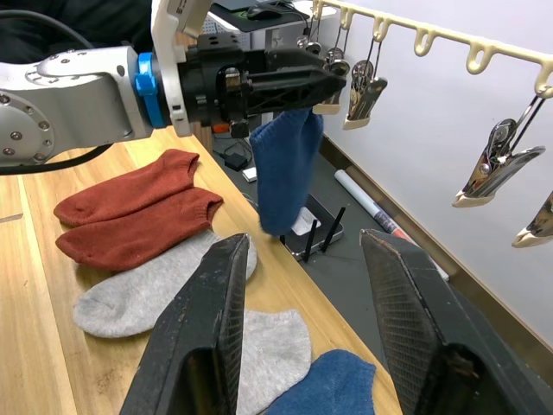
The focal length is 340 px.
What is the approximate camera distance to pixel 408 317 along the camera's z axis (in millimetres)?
69

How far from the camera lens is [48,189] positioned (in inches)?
17.75

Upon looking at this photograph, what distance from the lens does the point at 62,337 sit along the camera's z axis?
1.031 ft

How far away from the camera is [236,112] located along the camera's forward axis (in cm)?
23.7

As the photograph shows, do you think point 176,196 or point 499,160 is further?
point 176,196

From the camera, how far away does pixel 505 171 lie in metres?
0.173

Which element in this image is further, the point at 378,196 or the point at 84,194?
the point at 378,196

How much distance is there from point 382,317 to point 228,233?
0.332 metres

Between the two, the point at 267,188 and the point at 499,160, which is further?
the point at 267,188

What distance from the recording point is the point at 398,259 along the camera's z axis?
0.076 meters

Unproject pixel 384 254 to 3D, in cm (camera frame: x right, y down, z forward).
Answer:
(2.7, 1.3, 8.5)

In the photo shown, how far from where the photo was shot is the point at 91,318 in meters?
0.316

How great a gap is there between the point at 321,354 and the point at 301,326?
0.103 ft

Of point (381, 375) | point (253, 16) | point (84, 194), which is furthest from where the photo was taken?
point (253, 16)

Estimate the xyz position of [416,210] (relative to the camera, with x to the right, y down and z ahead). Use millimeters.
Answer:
(503, 24, 1199)

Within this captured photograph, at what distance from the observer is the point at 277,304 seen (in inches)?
13.72

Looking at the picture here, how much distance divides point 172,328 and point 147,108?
206 millimetres

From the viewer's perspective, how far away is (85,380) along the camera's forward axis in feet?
0.950

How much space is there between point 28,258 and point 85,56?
0.267 metres

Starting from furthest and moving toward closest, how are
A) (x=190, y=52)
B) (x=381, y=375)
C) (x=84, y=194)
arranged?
1. (x=84, y=194)
2. (x=381, y=375)
3. (x=190, y=52)

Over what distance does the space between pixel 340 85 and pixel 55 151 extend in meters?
0.205

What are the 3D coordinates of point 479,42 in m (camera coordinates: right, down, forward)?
(0.098, -0.077, 0.160)

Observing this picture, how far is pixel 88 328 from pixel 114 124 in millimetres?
198
